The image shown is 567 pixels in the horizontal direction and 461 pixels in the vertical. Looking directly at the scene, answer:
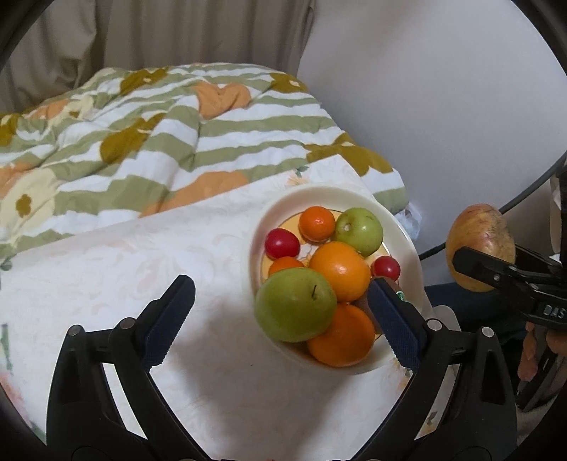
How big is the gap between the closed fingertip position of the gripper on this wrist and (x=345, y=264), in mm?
61

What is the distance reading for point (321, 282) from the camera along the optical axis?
135mm

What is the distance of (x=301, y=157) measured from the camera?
19.54 inches

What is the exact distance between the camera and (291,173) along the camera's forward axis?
0.292 meters

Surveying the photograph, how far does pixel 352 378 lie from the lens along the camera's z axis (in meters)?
0.164

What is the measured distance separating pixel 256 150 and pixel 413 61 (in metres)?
0.618

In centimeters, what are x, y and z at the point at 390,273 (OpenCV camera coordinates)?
(11.4, 5.8, 20.4)

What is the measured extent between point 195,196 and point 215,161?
0.139 meters

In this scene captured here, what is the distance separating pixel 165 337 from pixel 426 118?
795 millimetres

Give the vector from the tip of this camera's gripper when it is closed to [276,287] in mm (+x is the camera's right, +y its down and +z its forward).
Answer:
(-3, 8, -2)

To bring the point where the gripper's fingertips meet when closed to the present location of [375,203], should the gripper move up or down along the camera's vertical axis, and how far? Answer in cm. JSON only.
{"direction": "up", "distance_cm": 5.1}

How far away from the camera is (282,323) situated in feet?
0.398

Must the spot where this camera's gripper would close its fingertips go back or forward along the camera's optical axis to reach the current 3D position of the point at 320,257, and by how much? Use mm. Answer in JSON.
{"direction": "forward", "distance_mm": 43}

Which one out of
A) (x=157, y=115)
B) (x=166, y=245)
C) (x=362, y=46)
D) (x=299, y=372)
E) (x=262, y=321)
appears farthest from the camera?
(x=362, y=46)

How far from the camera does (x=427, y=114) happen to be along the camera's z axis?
53.5 cm

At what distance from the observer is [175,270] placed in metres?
0.185

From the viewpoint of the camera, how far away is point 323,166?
302 mm

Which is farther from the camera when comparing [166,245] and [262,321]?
[166,245]

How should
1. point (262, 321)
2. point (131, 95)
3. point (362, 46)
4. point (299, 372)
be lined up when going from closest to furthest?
point (262, 321), point (299, 372), point (131, 95), point (362, 46)

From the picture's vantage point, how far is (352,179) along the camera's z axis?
0.971ft

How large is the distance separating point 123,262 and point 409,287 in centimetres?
30.8

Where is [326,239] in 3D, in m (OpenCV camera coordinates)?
(0.047, 0.023, 0.225)

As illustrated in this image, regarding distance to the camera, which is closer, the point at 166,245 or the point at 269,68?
the point at 166,245

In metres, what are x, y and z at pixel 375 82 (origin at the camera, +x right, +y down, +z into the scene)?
(0.361, -0.518, 0.668)

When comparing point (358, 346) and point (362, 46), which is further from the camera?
point (362, 46)

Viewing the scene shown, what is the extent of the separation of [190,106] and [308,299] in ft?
2.042

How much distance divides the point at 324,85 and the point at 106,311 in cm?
113.8
